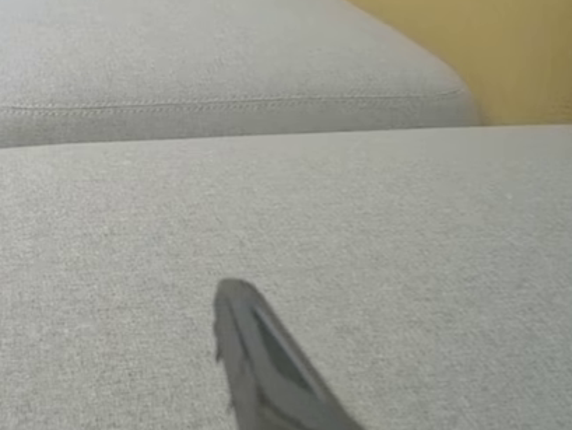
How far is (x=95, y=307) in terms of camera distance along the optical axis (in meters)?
0.299

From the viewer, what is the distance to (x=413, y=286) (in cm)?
35.4

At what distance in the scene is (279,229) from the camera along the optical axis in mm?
383

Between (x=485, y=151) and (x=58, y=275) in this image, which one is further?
(x=485, y=151)

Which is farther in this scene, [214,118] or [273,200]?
[214,118]

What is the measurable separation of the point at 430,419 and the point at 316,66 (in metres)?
0.510

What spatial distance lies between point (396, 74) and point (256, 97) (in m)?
0.162

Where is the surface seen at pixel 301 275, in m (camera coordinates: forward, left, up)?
(0.347, -0.007, -0.029)

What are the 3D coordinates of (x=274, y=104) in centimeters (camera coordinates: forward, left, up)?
(69.2, 1.2, 10.7)

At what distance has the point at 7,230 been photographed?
34.4 centimetres

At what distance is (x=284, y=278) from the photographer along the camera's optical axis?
343 millimetres

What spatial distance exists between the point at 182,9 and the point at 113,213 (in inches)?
19.02

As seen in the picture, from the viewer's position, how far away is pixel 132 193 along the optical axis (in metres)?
0.399

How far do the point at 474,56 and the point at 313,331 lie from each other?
0.623 m

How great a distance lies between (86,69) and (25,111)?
3.15 inches

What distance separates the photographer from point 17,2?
2.596ft

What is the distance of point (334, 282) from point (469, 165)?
186 millimetres

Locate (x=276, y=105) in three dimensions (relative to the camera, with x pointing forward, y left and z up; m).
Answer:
(0.692, 0.011, 0.105)

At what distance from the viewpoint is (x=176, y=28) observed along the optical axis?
746 millimetres

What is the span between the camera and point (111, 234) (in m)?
0.353

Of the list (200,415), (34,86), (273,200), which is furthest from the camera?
(34,86)

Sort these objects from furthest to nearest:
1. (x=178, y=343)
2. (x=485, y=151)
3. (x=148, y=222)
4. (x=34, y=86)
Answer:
(x=34, y=86) → (x=485, y=151) → (x=148, y=222) → (x=178, y=343)

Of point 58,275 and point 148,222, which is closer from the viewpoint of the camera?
point 58,275
